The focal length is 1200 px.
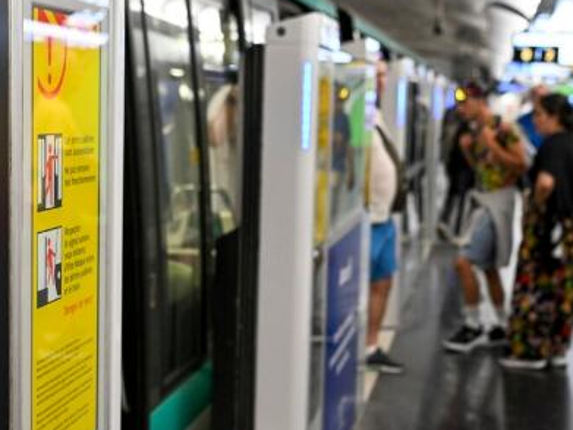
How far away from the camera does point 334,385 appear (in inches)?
195

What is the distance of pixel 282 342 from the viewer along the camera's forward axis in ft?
13.4

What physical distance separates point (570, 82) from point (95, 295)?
25026 mm

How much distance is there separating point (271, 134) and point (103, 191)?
1806 millimetres

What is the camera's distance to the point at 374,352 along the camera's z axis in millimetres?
7329

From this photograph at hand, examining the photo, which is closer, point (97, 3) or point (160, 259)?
point (97, 3)

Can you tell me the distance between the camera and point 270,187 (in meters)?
4.01

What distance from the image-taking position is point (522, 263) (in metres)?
7.15

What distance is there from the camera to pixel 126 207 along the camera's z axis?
364cm

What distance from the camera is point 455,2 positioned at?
12.2 metres

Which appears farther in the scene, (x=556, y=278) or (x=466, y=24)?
(x=466, y=24)

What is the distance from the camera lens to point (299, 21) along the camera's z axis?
12.9 ft

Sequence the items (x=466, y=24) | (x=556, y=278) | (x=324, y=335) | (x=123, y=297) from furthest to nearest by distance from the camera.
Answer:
(x=466, y=24)
(x=556, y=278)
(x=324, y=335)
(x=123, y=297)

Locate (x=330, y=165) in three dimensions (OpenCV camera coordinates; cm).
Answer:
(16, -19, 453)

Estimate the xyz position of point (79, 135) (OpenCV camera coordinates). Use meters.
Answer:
(-0.37, -0.14, 2.11)

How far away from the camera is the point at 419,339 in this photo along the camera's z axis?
8.31 metres

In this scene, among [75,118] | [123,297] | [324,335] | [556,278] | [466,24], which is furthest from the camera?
[466,24]

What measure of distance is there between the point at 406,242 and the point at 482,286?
3593mm

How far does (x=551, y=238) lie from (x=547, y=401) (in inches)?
39.3

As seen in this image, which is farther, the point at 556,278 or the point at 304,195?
the point at 556,278

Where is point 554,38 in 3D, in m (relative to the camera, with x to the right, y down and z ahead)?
(3.18, -2.09, 14.50)

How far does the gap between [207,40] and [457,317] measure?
504 centimetres

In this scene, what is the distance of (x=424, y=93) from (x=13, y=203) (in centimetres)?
1412
